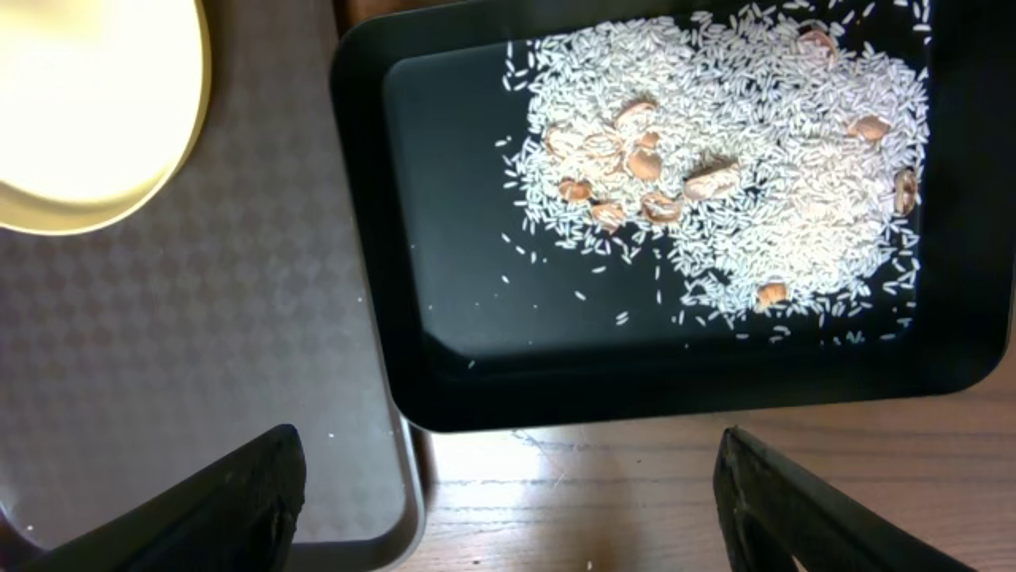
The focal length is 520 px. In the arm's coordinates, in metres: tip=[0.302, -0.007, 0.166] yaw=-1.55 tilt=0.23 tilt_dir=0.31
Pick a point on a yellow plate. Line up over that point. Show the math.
Yellow plate: at (103, 57)
Going straight down, the gripper lands at: (527, 280)
Error right in the picture: about -0.213 m
Error up in the picture: about 0.110 m
Picture right, in the arm's axes = (cos(yaw), sin(yaw)) = (cos(-1.55), sin(-1.55)) = (0.021, -1.000)
Picture up, in the arm's axes = (-sin(yaw), cos(yaw)) = (1.000, 0.021)
Move = error right * picture right + error up * picture up = -0.213 * (0.021, -1.000) + 0.110 * (1.000, 0.021) = (0.106, 0.215) m
Goal = tip + move = (0.302, -0.007) + (0.106, 0.215) = (0.408, 0.208) m
Length of the move = sqrt(0.106^2 + 0.215^2) = 0.240 m
Lined up before the move (within 0.02 m)? 0.240 >= 0.02, so no
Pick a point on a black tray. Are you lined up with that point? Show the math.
Black tray: at (565, 367)
Going straight down, the gripper lands at: (527, 280)
Error right in the picture: about 0.021 m
Error up in the picture: about -0.047 m
Picture right, in the arm's axes = (cos(yaw), sin(yaw)) = (cos(-1.55), sin(-1.55)) = (0.021, -1.000)
Picture up, in the arm's axes = (-sin(yaw), cos(yaw)) = (1.000, 0.021)
Move = error right * picture right + error up * picture up = 0.021 * (0.021, -1.000) + (-0.047) * (1.000, 0.021) = (-0.047, -0.022) m
Goal = tip + move = (0.302, -0.007) + (-0.047, -0.022) = (0.255, -0.029) m
Length of the move = sqrt((-0.047)^2 + (-0.022)^2) = 0.052 m
Lined up (within 0.02 m)? 0.052 >= 0.02, so no
